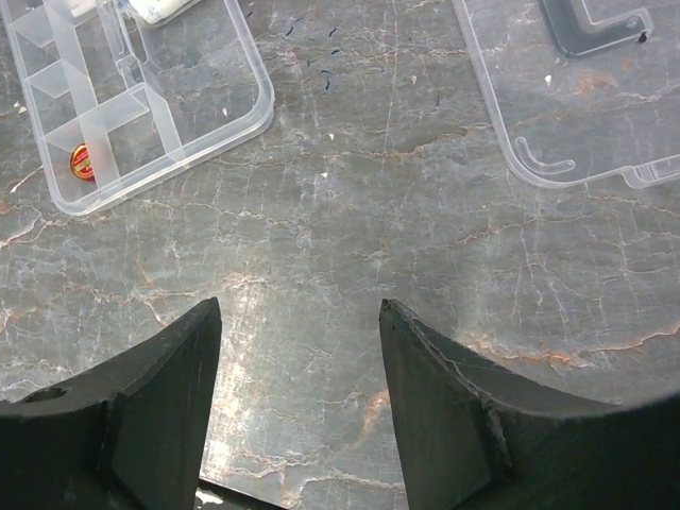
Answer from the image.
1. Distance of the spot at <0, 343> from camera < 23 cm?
No.
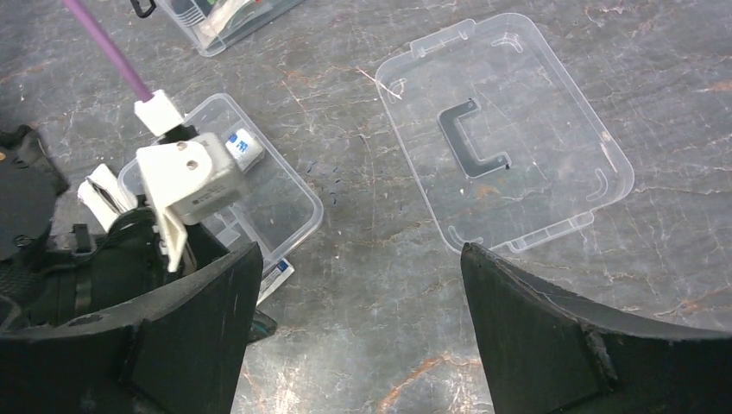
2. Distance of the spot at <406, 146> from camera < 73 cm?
Yes.
